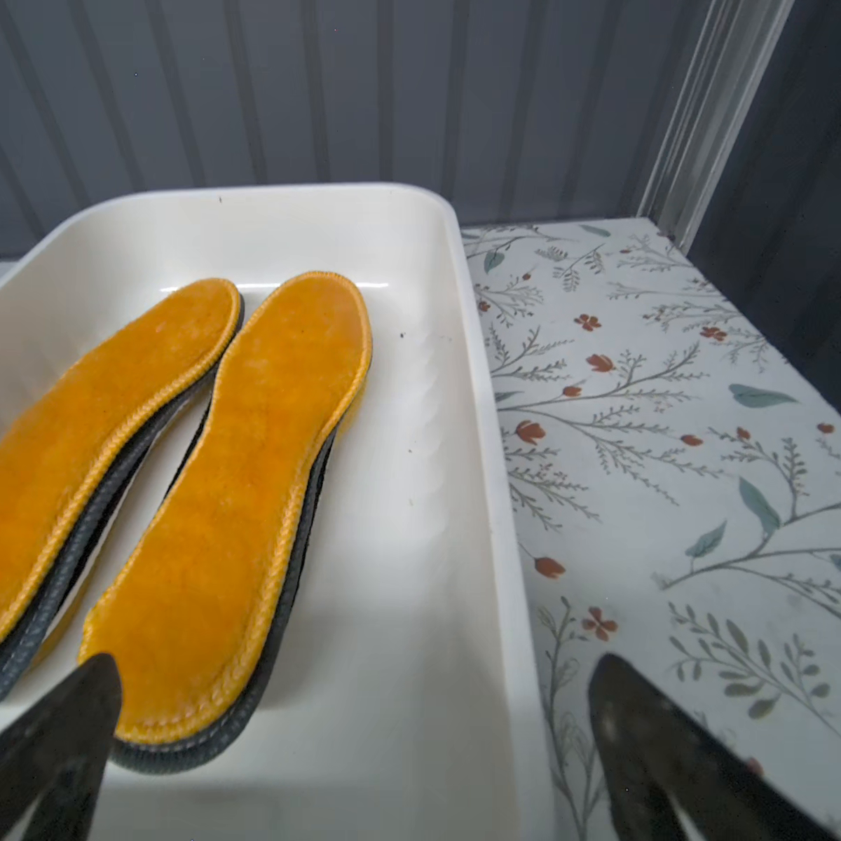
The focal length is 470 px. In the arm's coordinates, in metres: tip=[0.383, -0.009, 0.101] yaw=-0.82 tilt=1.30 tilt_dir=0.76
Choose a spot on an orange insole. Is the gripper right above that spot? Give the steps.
Orange insole: at (181, 620)
Spot straight below the gripper: (371, 792)
Gap right in the picture ≈ -0.061 m
Gap up in the picture ≈ 0.035 m
Picture right, in the arm's axes = (cos(yaw), sin(yaw)) = (cos(-0.82), sin(-0.82)) = (0.682, -0.731)
Picture up, in the arm's axes = (-sin(yaw), cos(yaw)) = (0.731, 0.682)
Move = gap right · picture right + gap up · picture up = -0.061 · (0.682, -0.731) + 0.035 · (0.731, 0.682) = (-0.016, 0.068) m
New position = tip + move = (0.383, -0.009) + (-0.016, 0.068) = (0.367, 0.059) m
Length of the move = √((-0.016)² + 0.068²) = 0.070 m
Lined up (within 0.02 m)? 0.070 ≥ 0.02, so no
